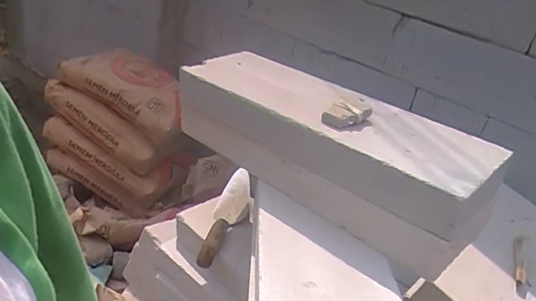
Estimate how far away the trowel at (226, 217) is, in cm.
106.1
